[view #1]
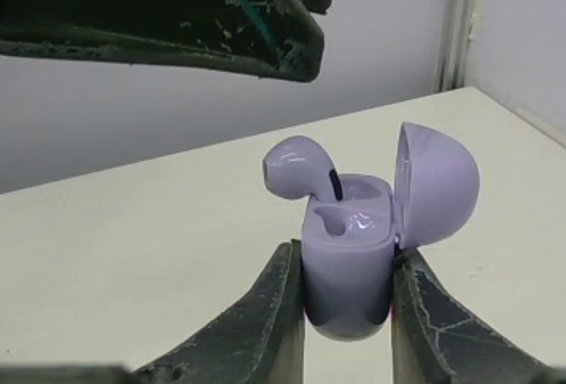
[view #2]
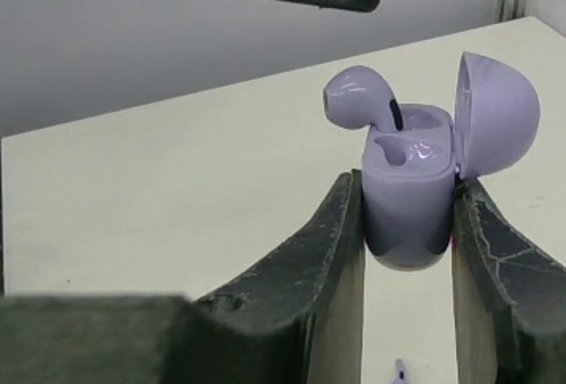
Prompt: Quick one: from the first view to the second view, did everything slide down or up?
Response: up

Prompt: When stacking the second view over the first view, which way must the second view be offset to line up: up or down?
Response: down

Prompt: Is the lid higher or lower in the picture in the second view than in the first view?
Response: higher

